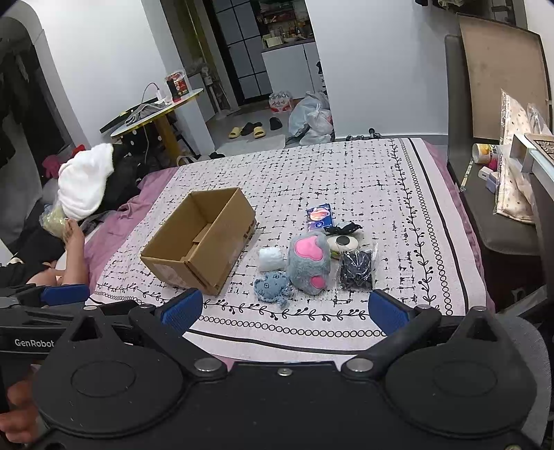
The segment joining the white towel at pixel x=84, y=183 and point x=190, y=408 has a length of 1.181 m.
The camera is separated from point x=258, y=271 by 0.479 m.
From the lens, the white fluffy ball at pixel x=270, y=257 is about 0.457 m away.
Between the small blue plush at pixel x=271, y=287 and the white fluffy ball at pixel x=270, y=257, the distance is 0.054 m.
Of the white towel at pixel x=84, y=183 and the blue packet at pixel x=320, y=216, the one with the larger depth is the white towel.
Looking at point x=87, y=183 and the small blue plush at pixel x=271, y=287, the camera sits closer to the small blue plush at pixel x=271, y=287.
